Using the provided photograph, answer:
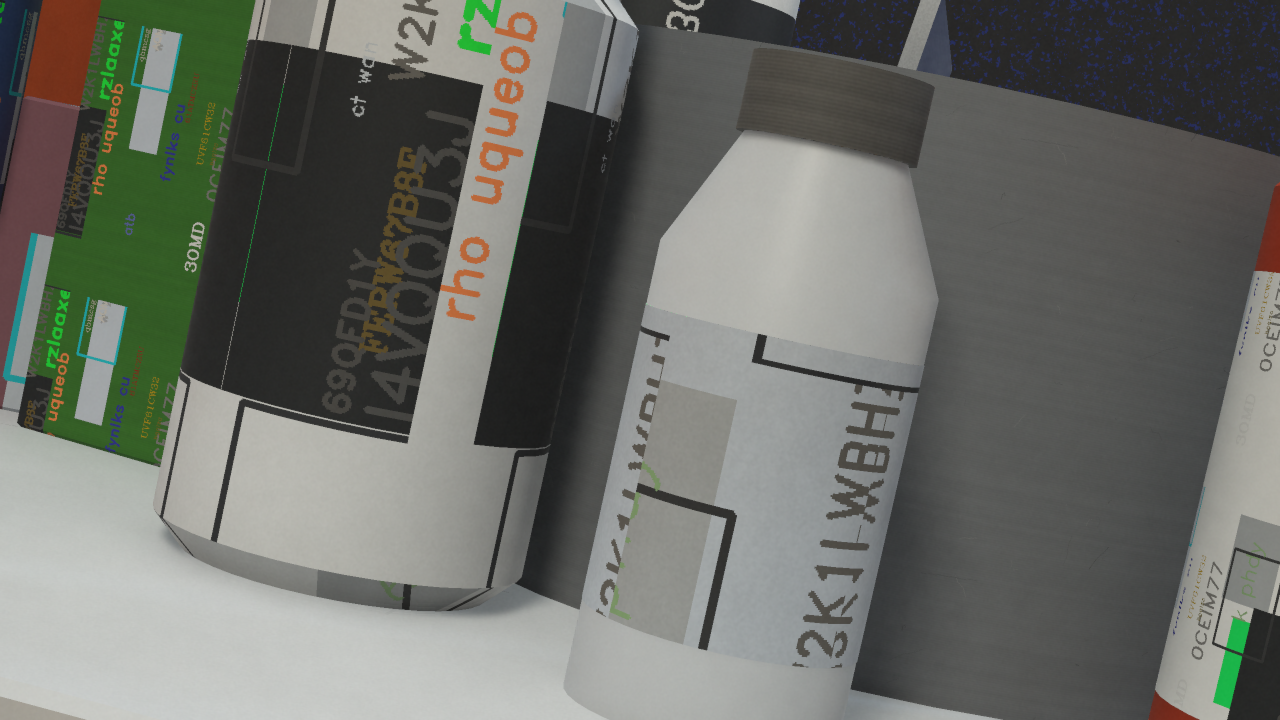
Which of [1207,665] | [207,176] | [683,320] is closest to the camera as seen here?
[683,320]

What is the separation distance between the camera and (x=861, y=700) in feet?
1.277

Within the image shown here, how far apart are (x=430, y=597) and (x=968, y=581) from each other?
3.94 inches

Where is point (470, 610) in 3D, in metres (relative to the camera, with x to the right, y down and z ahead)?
(-0.032, 0.047, 0.393)

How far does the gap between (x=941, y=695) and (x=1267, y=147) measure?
10.048ft

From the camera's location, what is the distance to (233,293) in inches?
14.80

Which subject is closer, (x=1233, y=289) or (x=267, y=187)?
(x=267, y=187)

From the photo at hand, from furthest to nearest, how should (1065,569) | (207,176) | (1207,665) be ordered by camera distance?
(207,176) > (1065,569) > (1207,665)

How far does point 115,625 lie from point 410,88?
104 millimetres

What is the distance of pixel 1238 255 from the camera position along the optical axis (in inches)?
15.80

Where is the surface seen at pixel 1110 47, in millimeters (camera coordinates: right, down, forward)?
(714, -474, 3210)

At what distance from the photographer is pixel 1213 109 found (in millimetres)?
3263

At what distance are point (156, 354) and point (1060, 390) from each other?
0.674ft

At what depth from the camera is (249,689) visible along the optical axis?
303 millimetres

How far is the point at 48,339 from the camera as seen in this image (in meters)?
0.488

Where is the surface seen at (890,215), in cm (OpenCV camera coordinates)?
(3.9, -2.3, 33.0)

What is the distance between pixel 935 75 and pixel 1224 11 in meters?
3.021

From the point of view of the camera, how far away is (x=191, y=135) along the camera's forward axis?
47.5cm

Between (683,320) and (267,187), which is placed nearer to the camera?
(683,320)

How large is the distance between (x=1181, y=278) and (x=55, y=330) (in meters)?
0.253

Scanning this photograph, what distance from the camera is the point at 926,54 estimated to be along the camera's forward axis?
918mm

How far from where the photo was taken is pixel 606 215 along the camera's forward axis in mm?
419

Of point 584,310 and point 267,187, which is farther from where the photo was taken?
point 584,310
